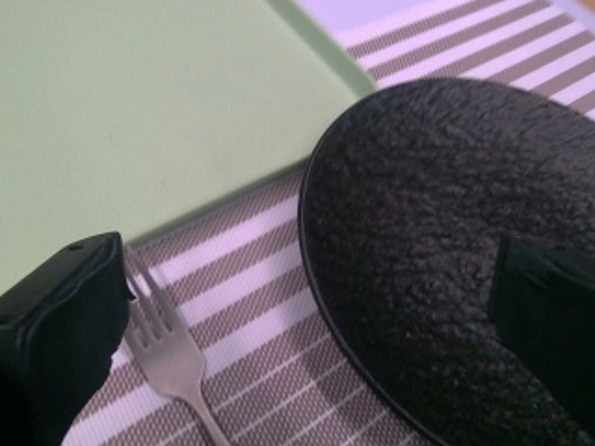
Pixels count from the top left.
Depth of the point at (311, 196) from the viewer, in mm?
188 millimeters
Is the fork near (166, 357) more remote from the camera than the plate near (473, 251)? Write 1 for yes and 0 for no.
0
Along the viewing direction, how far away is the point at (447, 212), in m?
0.212 meters
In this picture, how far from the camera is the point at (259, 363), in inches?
6.7 inches
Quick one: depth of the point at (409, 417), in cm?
14.7 centimeters
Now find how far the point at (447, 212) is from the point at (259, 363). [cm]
12.1 centimeters
